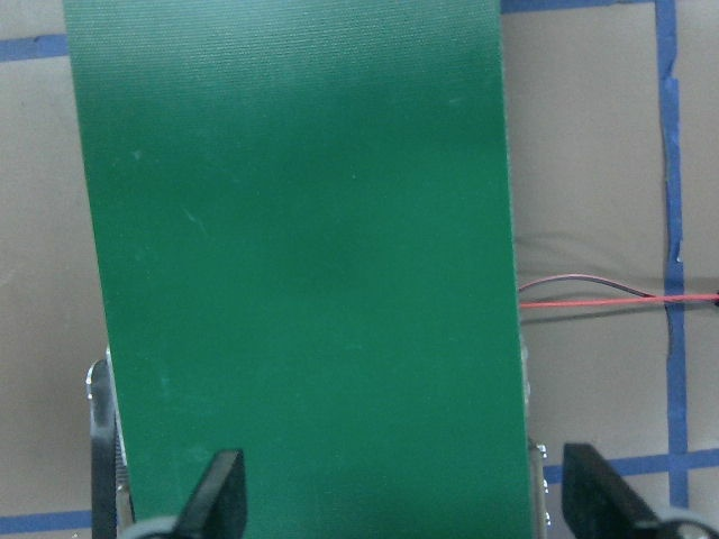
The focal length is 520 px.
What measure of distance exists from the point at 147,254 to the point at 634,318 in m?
0.228

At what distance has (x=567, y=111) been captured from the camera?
0.828ft

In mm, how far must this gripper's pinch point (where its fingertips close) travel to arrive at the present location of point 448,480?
46

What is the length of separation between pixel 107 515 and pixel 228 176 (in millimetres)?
144

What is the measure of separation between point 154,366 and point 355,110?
116 mm

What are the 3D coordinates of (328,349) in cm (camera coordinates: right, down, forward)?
(-1.2, 2.9, 19.0)

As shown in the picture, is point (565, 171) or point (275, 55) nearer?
point (275, 55)

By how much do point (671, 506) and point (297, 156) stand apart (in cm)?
26.3

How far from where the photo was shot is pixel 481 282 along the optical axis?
0.612ft

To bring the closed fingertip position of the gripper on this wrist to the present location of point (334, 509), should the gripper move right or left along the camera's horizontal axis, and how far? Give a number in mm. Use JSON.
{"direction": "left", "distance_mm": 22}

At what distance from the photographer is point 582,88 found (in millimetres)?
251

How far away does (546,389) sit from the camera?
0.873 feet

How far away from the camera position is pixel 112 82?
17.9cm

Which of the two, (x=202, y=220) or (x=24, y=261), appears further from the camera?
(x=24, y=261)

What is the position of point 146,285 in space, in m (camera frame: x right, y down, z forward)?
(-0.077, 0.006, 0.186)

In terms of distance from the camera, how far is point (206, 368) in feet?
0.623

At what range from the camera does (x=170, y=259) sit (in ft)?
0.608

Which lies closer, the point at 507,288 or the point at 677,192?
the point at 507,288

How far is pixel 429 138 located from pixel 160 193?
0.096 m

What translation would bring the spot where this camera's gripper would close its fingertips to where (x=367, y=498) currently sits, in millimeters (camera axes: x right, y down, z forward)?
(-9, 28, 37)

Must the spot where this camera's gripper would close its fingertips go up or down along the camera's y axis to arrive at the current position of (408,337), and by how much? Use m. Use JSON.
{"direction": "up", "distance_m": 0.033}

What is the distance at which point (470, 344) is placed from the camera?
0.621 ft

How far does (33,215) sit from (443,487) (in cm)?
22.9

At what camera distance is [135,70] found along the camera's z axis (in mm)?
179

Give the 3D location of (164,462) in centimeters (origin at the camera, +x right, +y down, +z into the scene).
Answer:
(-7.3, 7.1, 19.3)
